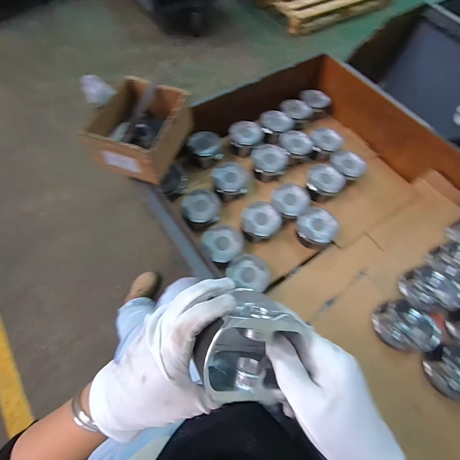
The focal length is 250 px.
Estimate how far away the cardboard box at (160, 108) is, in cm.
53.5
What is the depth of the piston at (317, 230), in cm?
63.3
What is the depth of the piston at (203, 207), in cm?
63.2
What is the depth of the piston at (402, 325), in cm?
49.0
